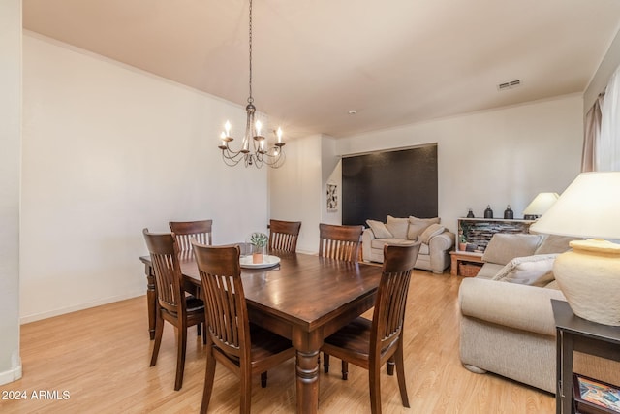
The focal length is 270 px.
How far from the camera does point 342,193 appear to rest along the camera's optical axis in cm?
670

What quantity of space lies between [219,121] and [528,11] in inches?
149

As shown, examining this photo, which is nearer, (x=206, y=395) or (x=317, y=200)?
(x=206, y=395)

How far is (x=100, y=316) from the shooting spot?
9.14ft

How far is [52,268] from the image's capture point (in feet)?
9.08

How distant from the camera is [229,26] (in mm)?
2494

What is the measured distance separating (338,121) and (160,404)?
4900mm

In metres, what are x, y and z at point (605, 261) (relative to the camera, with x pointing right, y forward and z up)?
(1.22, 1.11, -0.22)

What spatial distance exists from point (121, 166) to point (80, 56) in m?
1.20

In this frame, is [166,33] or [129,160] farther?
[129,160]

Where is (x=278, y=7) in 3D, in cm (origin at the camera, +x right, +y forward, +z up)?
(-26, 224, 165)

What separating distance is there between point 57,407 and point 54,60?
123 inches

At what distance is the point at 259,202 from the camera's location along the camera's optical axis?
15.7 ft

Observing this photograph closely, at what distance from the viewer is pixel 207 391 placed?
1473mm

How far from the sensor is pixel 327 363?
193 cm

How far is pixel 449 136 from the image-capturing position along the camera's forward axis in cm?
508

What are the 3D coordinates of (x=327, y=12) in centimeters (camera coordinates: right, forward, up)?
(15, 229, 165)

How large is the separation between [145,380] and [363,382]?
1463 millimetres

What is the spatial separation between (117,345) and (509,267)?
3.12 m

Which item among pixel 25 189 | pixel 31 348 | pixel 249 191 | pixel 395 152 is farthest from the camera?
pixel 395 152

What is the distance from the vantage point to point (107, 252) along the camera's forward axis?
3.10 meters

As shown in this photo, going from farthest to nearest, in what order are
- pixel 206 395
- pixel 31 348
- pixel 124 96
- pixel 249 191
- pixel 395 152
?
pixel 395 152, pixel 249 191, pixel 124 96, pixel 31 348, pixel 206 395
